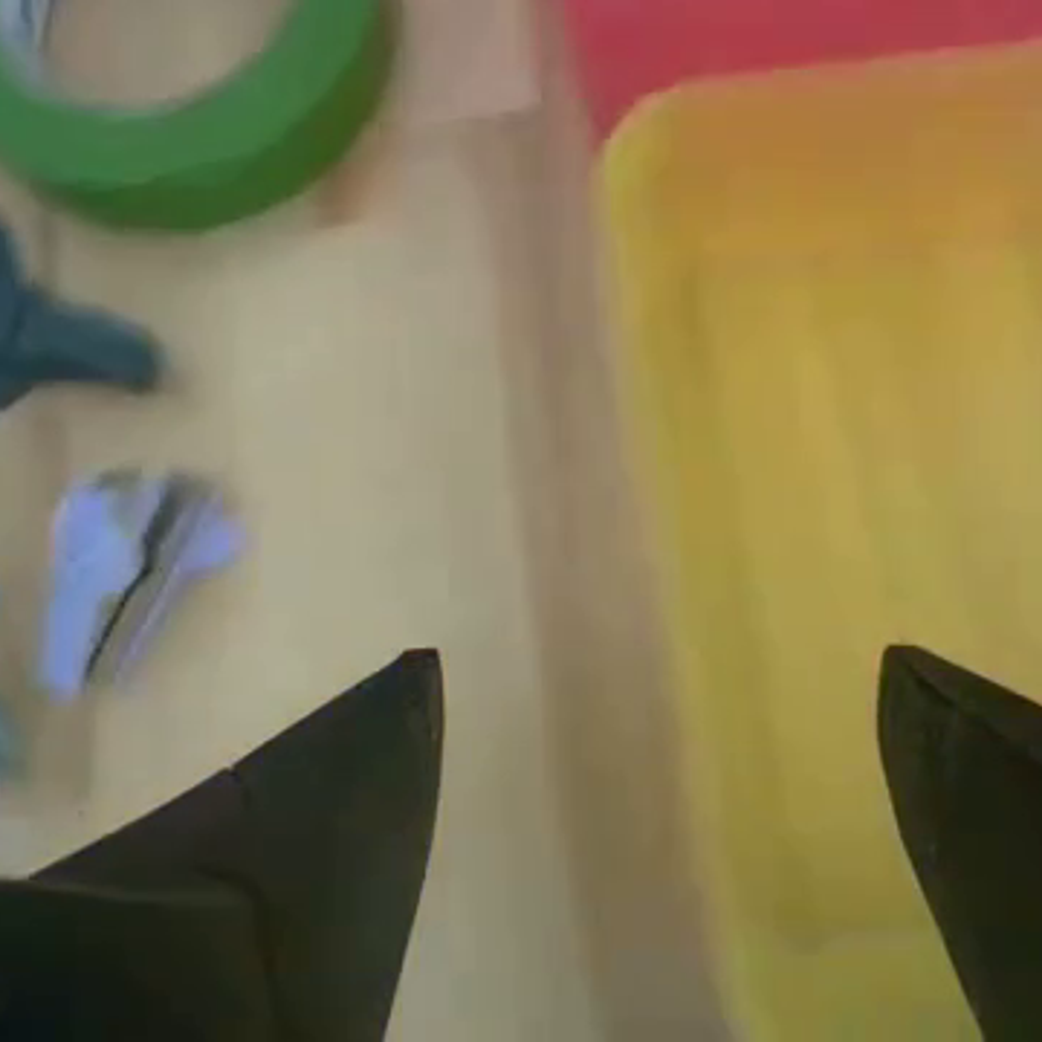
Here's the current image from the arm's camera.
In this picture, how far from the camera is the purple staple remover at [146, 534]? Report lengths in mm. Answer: 213
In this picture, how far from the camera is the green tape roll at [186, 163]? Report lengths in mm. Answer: 224
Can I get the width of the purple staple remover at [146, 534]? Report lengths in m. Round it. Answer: 0.05
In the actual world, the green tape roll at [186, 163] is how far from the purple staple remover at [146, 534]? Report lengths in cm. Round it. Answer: 9
